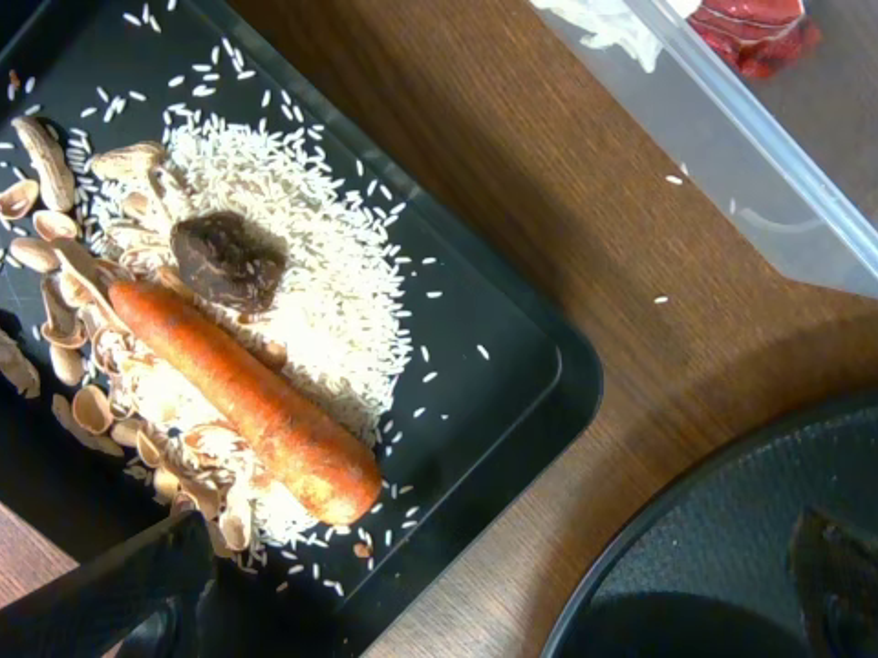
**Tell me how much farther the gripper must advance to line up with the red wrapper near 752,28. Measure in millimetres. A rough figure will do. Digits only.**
182

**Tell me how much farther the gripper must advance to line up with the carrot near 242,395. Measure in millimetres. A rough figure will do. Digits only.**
119

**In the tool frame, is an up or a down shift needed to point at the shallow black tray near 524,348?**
down

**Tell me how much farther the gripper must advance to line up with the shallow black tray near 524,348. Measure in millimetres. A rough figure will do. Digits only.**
151

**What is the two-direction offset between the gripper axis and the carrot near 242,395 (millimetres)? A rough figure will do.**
100 left and 48 down

